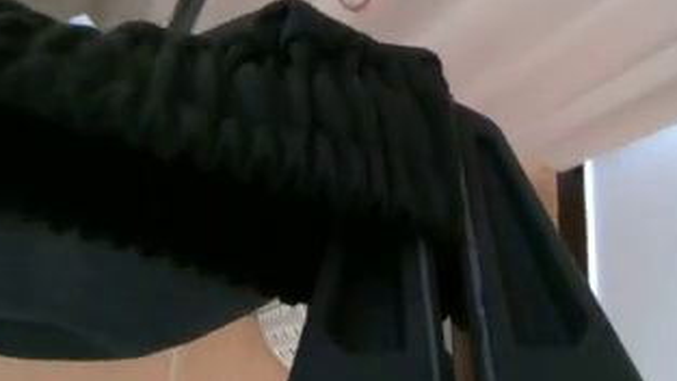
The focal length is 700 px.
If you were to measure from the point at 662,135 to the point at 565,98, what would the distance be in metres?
0.240

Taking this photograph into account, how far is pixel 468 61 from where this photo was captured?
117.9 centimetres

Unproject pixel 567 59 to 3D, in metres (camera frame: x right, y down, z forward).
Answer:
(0.390, -0.221, 1.153)

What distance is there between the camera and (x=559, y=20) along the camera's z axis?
3.392 ft

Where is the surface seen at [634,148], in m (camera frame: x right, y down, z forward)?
(0.625, -0.089, 1.432)

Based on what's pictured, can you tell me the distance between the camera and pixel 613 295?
1.429m

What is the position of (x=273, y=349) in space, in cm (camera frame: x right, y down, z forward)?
(-10.9, 27.9, 126.0)

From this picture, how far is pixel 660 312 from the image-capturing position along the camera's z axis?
4.304ft

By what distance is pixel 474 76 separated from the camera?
48.75 inches

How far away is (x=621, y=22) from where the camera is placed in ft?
3.356

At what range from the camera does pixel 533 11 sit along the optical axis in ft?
3.320

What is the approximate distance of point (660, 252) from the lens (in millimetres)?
1332

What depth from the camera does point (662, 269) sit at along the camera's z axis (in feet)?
4.333
